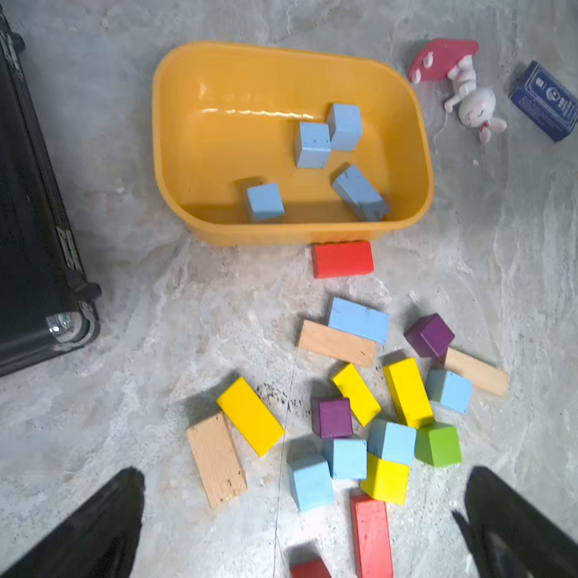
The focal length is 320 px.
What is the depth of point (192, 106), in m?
0.322
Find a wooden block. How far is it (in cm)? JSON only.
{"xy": [208, 434], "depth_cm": 25.4}
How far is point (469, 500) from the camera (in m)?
0.093
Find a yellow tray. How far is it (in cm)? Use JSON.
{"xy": [234, 95], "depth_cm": 33.0}
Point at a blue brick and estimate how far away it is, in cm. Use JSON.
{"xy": [356, 320], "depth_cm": 31.6}
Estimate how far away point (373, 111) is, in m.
0.360
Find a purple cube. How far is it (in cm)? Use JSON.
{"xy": [430, 335], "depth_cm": 31.4}
